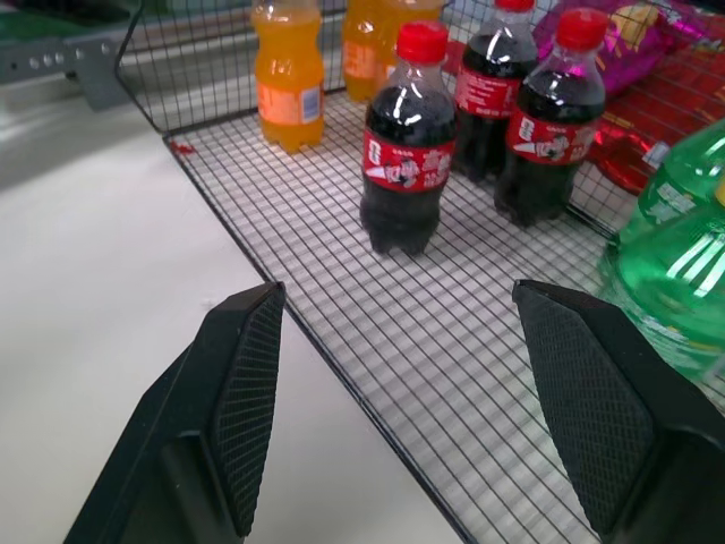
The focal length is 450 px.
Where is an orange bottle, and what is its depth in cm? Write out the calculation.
Pixel: (288, 68)
Edges: (257, 77), (323, 74)
Size in pixels = sqrt((323 - 257)^2 + (77 - 74)^2) = 66 px
True size: about 5.9 cm
Depth = focal length * true size / size in pixels = 450 * 5.9 / 66 = 40.2 cm
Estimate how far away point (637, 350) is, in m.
0.07
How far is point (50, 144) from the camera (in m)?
0.42
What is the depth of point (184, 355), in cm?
7.1
